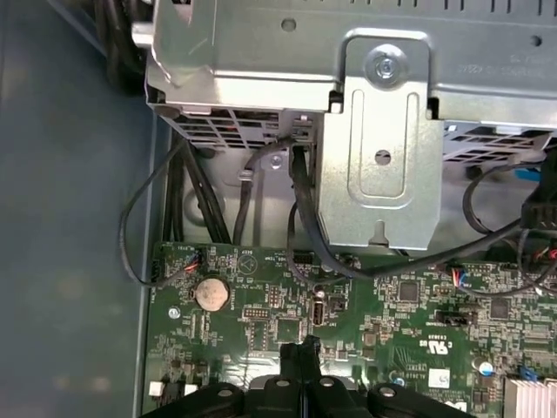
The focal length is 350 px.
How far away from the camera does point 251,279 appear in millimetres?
218

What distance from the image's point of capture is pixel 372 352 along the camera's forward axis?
0.707 feet

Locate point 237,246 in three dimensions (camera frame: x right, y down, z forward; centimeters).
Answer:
(-2.6, 2.0, 21.9)

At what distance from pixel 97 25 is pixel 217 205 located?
123 mm

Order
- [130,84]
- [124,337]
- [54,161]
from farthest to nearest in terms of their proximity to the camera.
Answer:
[124,337]
[130,84]
[54,161]

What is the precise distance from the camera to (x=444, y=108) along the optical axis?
0.139 m

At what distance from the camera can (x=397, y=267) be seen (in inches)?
8.16

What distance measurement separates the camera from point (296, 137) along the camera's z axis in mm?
173

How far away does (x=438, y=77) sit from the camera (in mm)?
137

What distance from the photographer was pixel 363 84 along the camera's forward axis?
13.7cm

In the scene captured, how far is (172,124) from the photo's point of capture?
0.574 feet

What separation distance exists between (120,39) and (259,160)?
11.6 cm

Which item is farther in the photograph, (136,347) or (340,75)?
(136,347)

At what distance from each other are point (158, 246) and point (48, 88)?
0.121 metres

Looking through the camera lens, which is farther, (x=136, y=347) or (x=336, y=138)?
(x=136, y=347)

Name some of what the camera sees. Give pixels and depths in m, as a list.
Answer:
- coin battery [211, 293]: 0.211 m

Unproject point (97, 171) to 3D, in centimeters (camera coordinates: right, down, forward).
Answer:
(-7.9, -1.9, 15.0)

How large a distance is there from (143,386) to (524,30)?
10.62 inches
